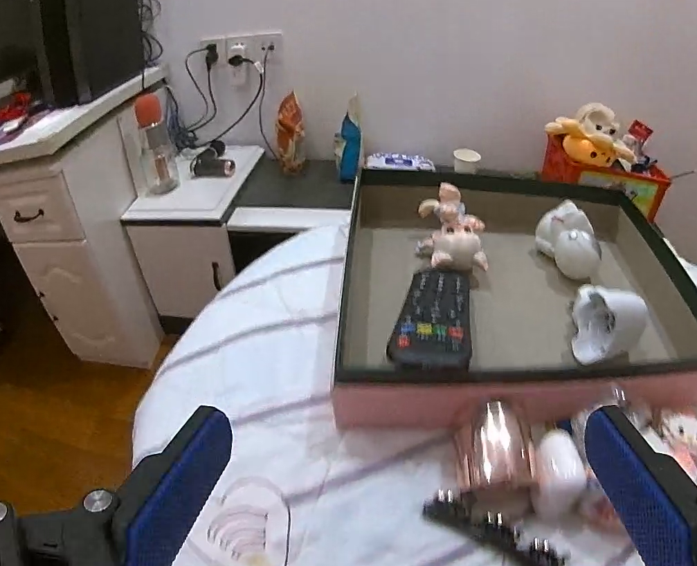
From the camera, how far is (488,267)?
338mm

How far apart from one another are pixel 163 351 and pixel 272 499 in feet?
3.737

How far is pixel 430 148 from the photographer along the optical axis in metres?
1.198

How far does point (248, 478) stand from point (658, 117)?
142.5 centimetres

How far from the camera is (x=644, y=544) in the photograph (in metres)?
0.060

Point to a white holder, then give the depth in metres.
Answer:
(608, 318), 0.260 metres

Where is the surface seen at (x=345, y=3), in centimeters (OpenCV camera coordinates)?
(-3.2, -73.6, 95.2)

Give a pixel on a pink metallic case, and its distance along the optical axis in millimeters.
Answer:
(491, 448), 204 millimeters

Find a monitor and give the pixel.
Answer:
(14,32)

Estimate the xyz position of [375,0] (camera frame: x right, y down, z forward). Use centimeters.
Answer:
(4.7, -73.8, 93.8)

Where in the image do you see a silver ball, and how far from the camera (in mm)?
[574, 236], 324 mm

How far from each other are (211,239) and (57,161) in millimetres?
429

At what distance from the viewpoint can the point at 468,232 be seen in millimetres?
340

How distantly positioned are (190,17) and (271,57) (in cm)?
28.6

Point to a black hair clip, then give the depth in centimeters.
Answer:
(498,536), 18.8 centimeters

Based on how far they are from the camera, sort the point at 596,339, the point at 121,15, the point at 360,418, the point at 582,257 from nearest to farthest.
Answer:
the point at 360,418 → the point at 596,339 → the point at 582,257 → the point at 121,15

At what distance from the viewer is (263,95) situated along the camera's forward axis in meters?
1.129

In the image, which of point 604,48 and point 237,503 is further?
point 604,48

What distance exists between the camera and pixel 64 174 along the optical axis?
746 millimetres

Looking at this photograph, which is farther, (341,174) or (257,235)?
(341,174)

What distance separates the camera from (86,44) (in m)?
0.761

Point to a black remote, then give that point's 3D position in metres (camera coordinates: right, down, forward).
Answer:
[432,318], at (0.050, 0.021, 0.249)

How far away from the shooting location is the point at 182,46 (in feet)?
3.457
